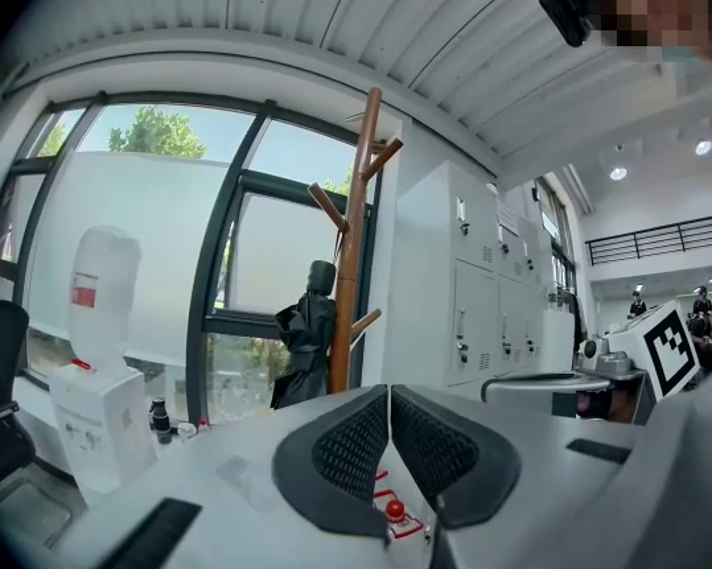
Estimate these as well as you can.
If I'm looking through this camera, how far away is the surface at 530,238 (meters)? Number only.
0.929
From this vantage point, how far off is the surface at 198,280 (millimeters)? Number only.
908
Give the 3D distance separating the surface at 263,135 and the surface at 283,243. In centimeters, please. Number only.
82.3
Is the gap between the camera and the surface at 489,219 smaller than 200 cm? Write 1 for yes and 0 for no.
1
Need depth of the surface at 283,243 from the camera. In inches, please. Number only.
49.1
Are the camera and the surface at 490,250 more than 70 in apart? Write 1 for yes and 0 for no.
0
